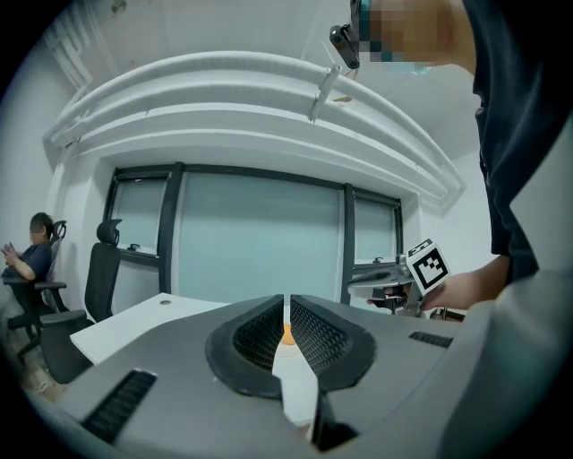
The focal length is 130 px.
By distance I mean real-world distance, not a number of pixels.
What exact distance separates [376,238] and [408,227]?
527 millimetres

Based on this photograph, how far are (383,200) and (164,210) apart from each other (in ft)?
7.70

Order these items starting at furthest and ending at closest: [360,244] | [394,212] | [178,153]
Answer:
1. [394,212]
2. [360,244]
3. [178,153]

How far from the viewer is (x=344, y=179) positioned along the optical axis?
1.29m

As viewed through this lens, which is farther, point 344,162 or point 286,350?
point 344,162

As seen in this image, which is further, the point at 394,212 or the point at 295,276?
the point at 394,212

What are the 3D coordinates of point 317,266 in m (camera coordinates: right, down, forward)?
(0.291, 0.378, 1.283)

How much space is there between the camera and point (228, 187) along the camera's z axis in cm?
116.8

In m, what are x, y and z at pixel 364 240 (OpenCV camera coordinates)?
(0.891, 0.144, 1.436)

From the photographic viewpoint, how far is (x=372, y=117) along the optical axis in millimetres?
759

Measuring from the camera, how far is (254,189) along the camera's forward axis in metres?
1.22

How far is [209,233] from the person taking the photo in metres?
1.09

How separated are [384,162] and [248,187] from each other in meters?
1.43

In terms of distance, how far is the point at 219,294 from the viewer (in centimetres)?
106.1

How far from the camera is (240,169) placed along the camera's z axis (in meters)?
1.16

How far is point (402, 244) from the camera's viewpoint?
150.4 cm

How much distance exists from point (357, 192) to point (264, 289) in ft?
4.57

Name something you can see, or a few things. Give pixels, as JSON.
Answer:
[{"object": "food", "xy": [286, 334]}]
